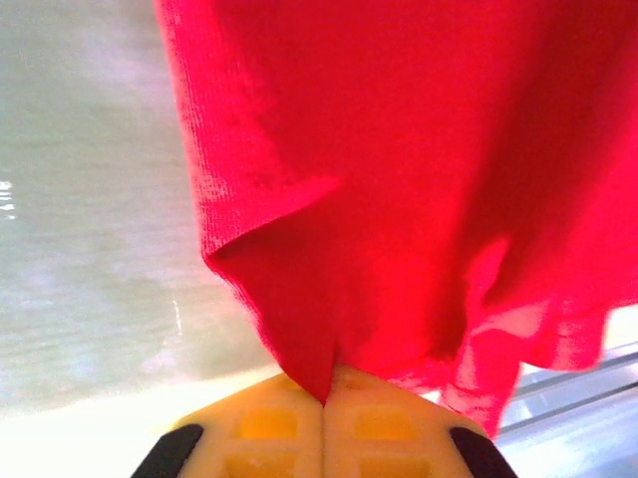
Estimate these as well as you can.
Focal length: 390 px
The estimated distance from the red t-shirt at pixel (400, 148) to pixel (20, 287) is 2.9 inches.
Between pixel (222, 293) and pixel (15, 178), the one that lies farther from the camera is pixel (222, 293).
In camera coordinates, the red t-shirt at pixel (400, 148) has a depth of 2.9 inches.
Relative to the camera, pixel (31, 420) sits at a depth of 3.4 inches.
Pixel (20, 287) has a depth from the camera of 2.7 inches.
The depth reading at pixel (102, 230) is 2.7 inches.
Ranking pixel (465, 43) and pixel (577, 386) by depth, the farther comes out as pixel (577, 386).
